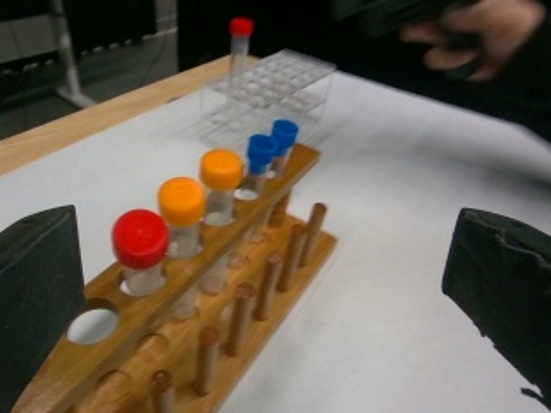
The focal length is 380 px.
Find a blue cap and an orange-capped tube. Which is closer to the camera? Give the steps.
Blue cap: pixel (260, 147), depth ≈ 21.3 cm
Orange-capped tube: pixel (183, 200), depth ≈ 16.2 cm
Depths: 16.2 < 21.3
Closer: orange-capped tube
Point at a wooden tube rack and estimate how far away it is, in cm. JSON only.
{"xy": [93, 377], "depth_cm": 14.6}
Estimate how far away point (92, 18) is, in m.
2.219
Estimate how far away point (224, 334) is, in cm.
23.5
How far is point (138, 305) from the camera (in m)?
0.166
